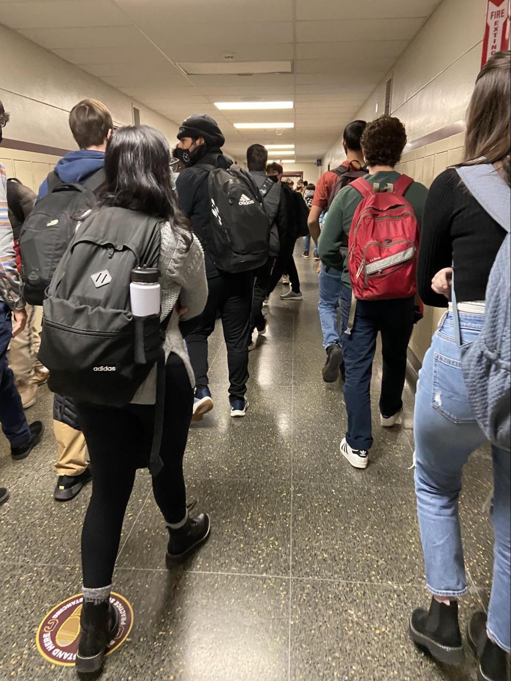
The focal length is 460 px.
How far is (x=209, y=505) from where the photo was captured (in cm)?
203

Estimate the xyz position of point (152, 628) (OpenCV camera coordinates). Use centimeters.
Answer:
(-33, 91, 145)

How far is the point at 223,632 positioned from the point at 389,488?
3.36ft

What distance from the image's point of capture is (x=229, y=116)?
852 cm

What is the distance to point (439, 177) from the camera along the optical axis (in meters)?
1.03

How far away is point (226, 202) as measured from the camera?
2346 millimetres

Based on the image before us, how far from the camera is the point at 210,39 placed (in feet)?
13.8

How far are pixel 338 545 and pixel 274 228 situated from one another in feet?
8.14

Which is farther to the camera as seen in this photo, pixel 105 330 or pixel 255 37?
pixel 255 37

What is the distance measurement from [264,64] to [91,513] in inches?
204

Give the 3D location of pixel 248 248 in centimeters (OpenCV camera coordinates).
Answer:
(-4, -48, 241)

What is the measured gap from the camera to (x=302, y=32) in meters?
4.02

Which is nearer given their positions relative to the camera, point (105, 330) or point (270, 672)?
point (105, 330)

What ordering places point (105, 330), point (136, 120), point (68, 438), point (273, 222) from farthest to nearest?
point (136, 120)
point (273, 222)
point (68, 438)
point (105, 330)

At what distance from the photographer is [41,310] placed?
342 cm

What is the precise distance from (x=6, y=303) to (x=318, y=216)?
222 centimetres

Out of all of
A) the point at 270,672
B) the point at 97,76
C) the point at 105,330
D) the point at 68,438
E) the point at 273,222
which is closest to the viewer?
the point at 105,330

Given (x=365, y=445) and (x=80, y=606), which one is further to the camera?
(x=365, y=445)

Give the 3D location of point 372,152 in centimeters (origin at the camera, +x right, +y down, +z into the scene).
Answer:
(54, -86, 209)

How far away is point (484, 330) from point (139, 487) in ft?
5.75

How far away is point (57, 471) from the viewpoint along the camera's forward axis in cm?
210

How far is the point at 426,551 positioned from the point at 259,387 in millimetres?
2065

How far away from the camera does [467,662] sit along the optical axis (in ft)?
4.34
